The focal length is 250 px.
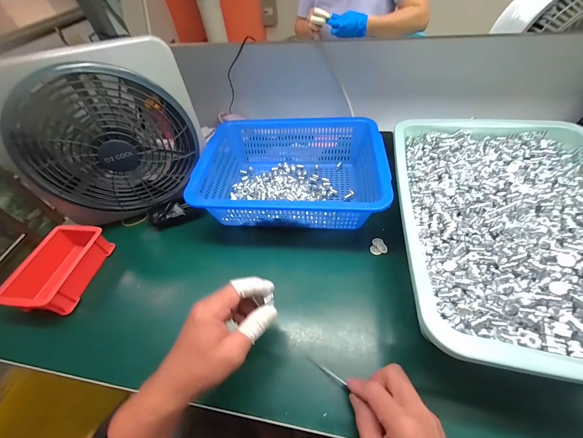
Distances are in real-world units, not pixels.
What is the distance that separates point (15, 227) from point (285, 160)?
138.8 centimetres

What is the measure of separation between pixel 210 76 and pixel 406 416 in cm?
76.7

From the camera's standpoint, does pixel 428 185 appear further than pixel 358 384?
Yes

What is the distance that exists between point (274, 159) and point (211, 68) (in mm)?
292

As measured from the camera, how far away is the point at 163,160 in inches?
18.98

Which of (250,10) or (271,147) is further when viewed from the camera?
(250,10)

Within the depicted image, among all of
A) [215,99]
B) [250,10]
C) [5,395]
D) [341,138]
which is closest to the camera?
[341,138]

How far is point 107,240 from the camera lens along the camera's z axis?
19.50 inches

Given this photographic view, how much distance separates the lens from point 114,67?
0.389 meters

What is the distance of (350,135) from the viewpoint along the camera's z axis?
1.841 ft

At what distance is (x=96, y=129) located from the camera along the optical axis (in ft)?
1.345

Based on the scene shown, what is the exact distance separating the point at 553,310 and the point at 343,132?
44.8cm

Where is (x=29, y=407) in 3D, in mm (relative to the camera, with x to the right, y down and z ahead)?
(-1217, 875, 1149)

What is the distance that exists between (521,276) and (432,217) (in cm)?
12.4

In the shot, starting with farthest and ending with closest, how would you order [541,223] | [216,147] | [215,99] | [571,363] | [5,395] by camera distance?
1. [5,395]
2. [215,99]
3. [216,147]
4. [541,223]
5. [571,363]

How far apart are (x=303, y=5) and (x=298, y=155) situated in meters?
0.847

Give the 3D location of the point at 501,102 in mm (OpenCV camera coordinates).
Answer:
(563, -311, 660)

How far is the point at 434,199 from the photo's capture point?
15.18 inches

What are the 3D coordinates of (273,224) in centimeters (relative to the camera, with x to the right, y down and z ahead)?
(-3.4, 1.0, 47.9)

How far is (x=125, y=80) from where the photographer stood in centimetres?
40.6

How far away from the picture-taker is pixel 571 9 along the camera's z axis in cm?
48.3

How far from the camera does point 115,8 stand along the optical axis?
1.486m

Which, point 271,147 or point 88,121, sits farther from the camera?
point 271,147
